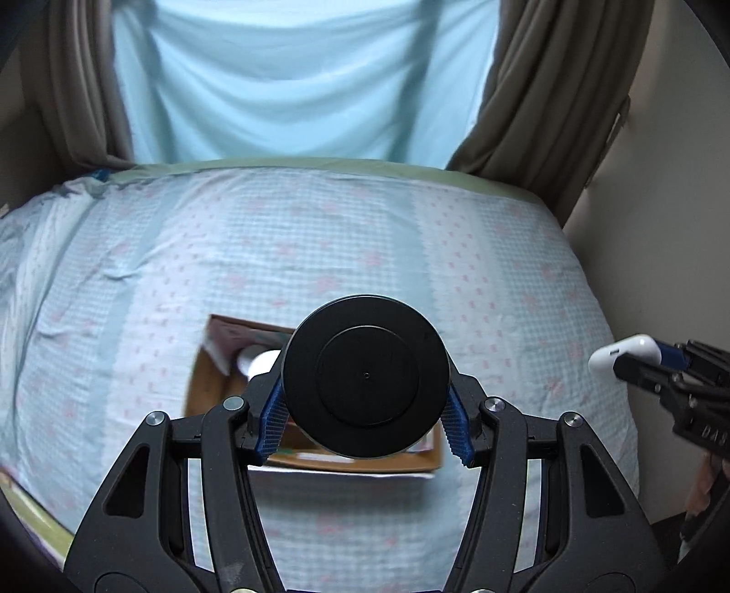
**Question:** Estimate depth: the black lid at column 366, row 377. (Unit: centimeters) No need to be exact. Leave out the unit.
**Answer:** 7

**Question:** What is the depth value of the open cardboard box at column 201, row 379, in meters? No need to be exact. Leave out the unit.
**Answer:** 0.29

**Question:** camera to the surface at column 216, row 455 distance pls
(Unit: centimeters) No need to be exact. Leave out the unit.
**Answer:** 5

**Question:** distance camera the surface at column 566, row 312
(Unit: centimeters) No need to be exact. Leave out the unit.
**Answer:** 51

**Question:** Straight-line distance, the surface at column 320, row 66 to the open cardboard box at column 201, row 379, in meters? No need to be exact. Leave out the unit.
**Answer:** 0.84

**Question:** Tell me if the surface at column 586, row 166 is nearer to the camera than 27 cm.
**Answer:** Nope

